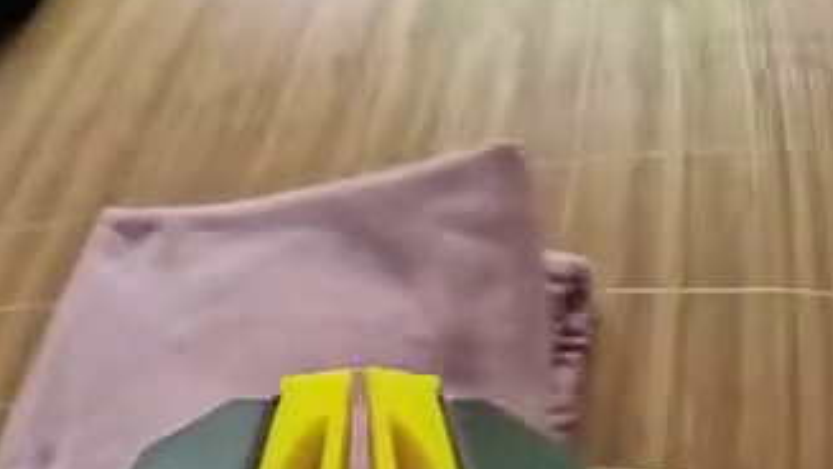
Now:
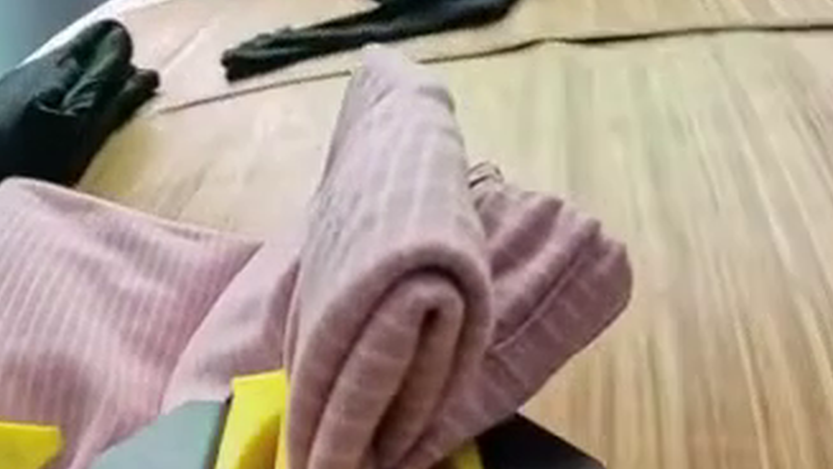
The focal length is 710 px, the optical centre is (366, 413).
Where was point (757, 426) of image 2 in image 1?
[576, 147]
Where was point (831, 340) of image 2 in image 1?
[691, 49]
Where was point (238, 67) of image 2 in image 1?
out of view
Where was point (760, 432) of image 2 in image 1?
[577, 152]
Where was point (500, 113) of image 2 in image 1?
out of view
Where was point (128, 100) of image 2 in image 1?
out of view
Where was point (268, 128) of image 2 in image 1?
out of view
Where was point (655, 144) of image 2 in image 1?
out of view
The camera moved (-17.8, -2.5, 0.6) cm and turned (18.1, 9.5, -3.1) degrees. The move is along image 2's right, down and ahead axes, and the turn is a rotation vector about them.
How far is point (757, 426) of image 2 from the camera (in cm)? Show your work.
Match in image 1: (576, 147)
Lens distortion: too large to triangulate
Estimated depth ≈ 38.2 cm
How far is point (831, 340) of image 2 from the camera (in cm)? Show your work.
Match in image 1: (691, 49)
Lens distortion: too large to triangulate
Estimated depth ≈ 40.3 cm
